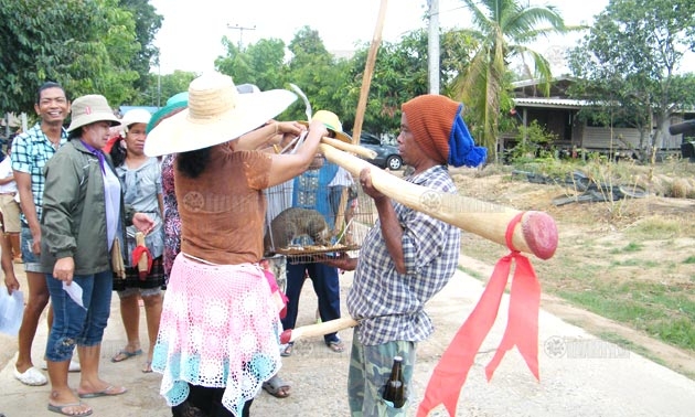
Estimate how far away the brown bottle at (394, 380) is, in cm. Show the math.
Edges: (395, 356), (395, 408)
Real size: about 19.6 cm
Size in pixels = 408 - 356 = 52 px
Focal length: about 610 px
Depth = focal length * real size / size in pixels = 610 * 19.6 / 52 = 229.9 cm
